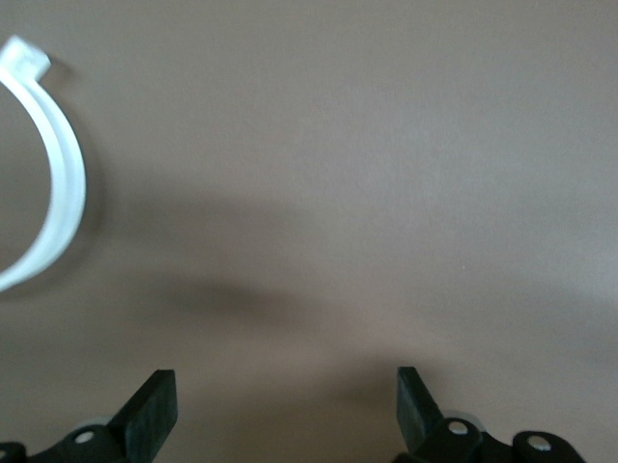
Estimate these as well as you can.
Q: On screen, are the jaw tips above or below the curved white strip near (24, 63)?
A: In the image, the jaw tips are below the curved white strip near (24, 63).
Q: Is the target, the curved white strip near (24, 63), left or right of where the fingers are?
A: From what I can see, left.
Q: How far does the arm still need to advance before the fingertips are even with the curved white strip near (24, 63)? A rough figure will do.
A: Close to 0.07 m.
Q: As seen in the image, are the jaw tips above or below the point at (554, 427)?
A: In the image, the jaw tips are above the point at (554, 427).
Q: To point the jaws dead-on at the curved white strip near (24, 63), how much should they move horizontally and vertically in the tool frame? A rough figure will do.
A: It's 0.16 m to the left and 0.16 m up.
